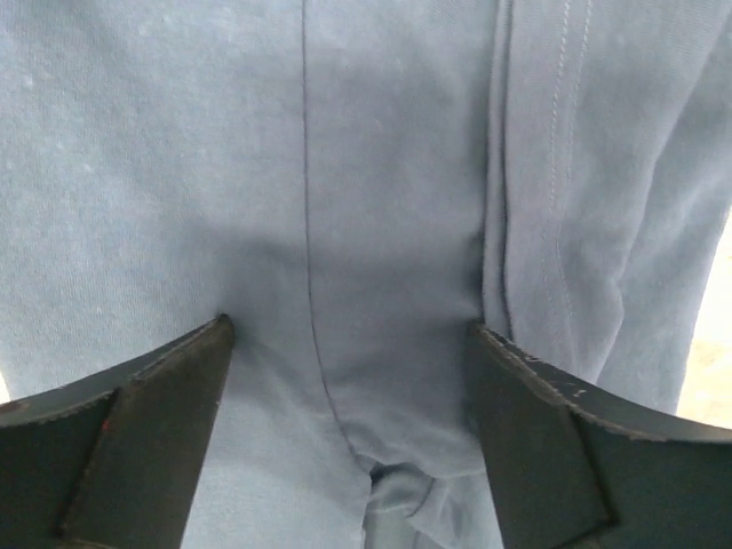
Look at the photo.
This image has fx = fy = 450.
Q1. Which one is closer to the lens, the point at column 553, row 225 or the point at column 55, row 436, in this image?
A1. The point at column 55, row 436.

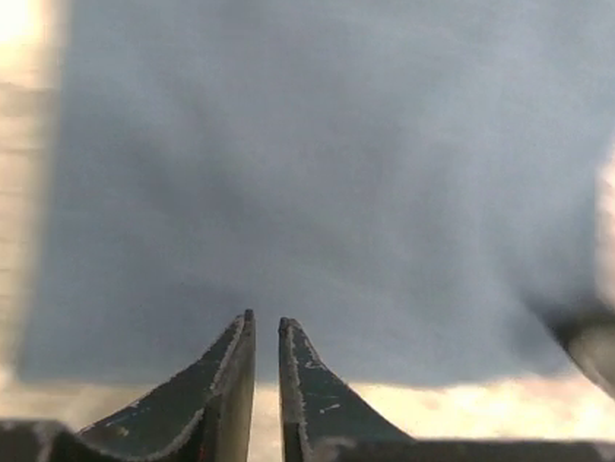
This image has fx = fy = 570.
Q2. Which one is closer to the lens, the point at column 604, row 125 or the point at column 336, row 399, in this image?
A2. The point at column 336, row 399.

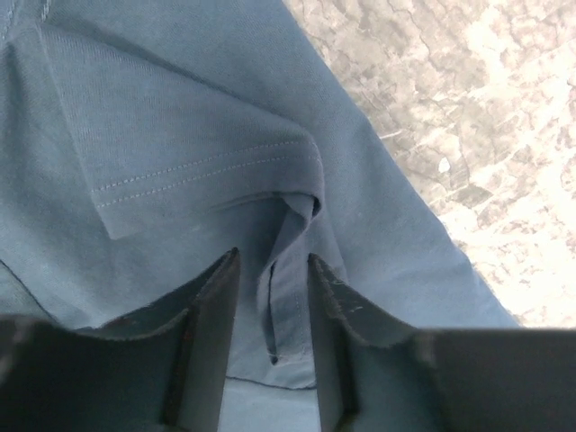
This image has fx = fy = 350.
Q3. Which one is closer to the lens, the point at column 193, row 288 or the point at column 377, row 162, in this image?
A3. The point at column 193, row 288.

